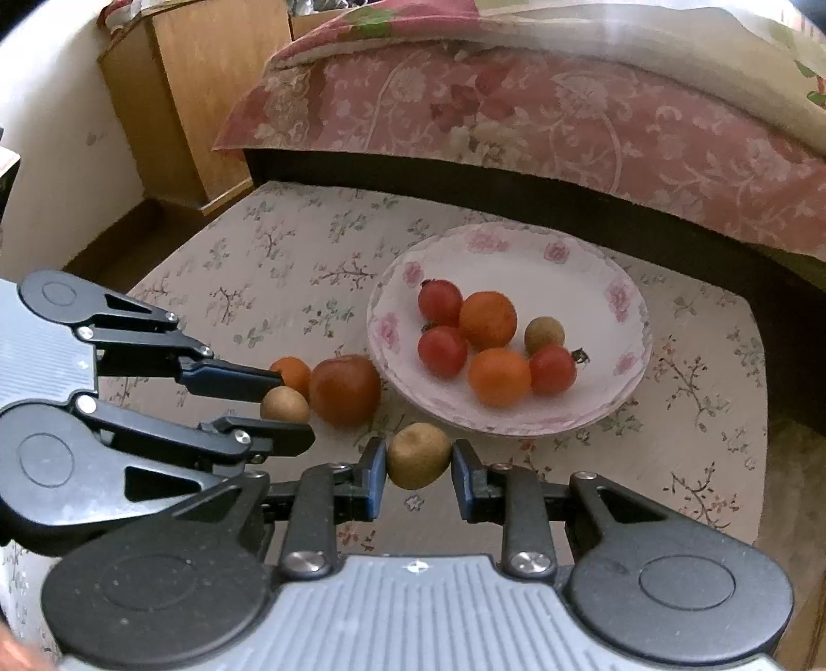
Does the tan round fruit near [419, 448] fail to be farther from the lens than the bigger brownish-orange fruit near [345, 385]?
Yes
Sliding the pink floral cover near [615, 129] straight sideways out of the frame, which way is the shorter trip, right or left?
Right
Suppose the bigger brownish-orange fruit near [345, 385] exactly fills one box and the white floral plate near [552, 273] exactly fills another. Which box holds the white floral plate near [552, 273], the bigger box or the smaller box?
The bigger box
